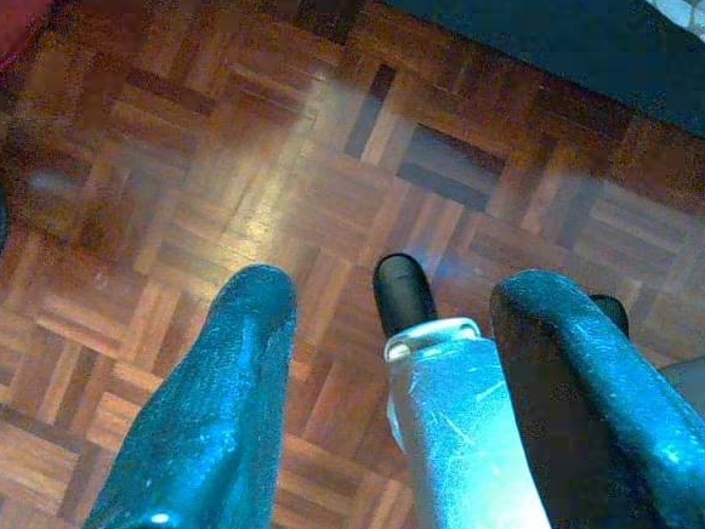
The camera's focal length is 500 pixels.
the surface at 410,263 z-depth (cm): 65.2
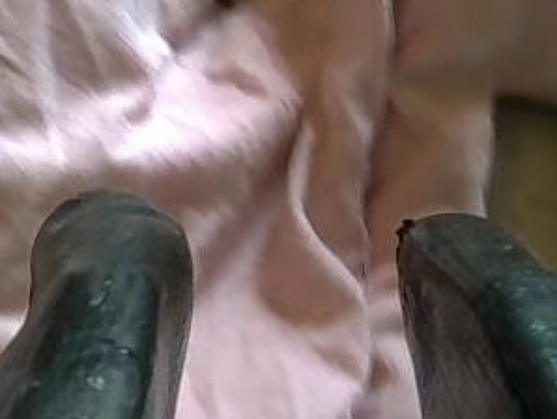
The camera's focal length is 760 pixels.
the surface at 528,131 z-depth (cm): 27.6
